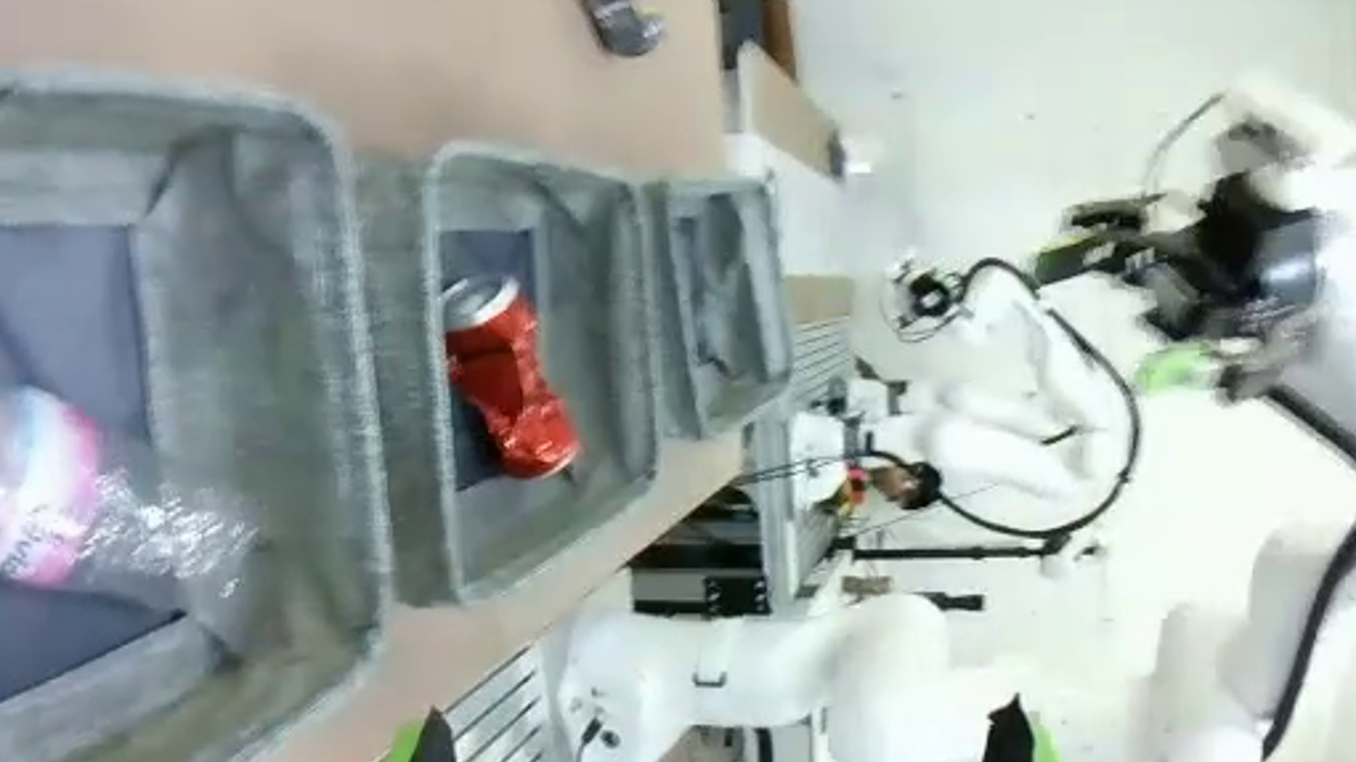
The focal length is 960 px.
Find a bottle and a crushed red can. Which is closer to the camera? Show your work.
Bottle: at (6, 484), depth ≈ 24.3 cm
Crushed red can: at (484, 309), depth ≈ 52.0 cm
Compare the depths: 24.3 < 52.0
Closer to the camera: bottle
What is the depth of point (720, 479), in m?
1.096
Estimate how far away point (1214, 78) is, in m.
3.001
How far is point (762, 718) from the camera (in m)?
0.968
